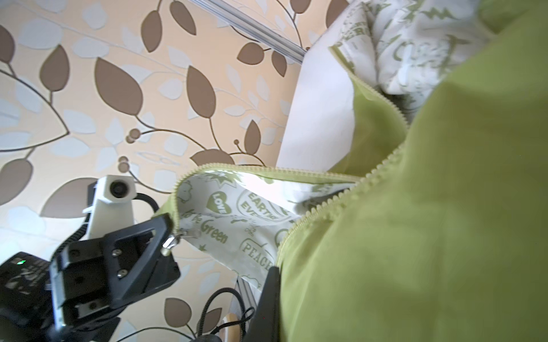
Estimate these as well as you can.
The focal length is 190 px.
> So how far away from us is the metal zipper slider at (x=173, y=238) in this picture?
0.195 m.
> Pick the farther one: the point at (x=185, y=14) or the point at (x=310, y=192).
The point at (x=185, y=14).
> Is the point at (x=150, y=166) farther from the camera than the point at (x=422, y=31)? (Y/N)
Y.
> Tell me the distance from the viewpoint to the point at (x=244, y=29).
0.632 m.
> Measure how far the metal zipper slider at (x=173, y=238) and the point at (x=258, y=107) are from each other.
0.536 m.
> How far off is the point at (x=185, y=14) from the point at (x=244, y=29)?
0.179 m.
> What's the camera's distance to the point at (x=287, y=60)?
0.702 m.
